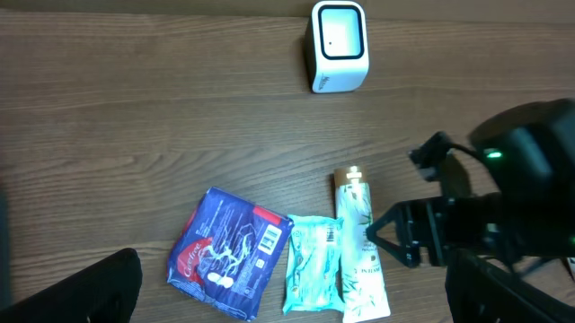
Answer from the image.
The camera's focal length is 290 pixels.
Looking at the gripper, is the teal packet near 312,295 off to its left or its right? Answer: right
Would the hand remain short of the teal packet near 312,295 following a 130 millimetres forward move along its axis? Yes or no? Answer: yes
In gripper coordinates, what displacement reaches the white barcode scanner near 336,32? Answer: right by 73 millimetres / up by 55 millimetres / forward by 421 millimetres
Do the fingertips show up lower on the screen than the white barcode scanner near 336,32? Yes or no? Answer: yes
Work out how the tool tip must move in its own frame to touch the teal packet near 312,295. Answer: right by 30 millimetres / down by 249 millimetres / forward by 192 millimetres
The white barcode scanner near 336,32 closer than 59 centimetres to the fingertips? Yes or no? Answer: yes
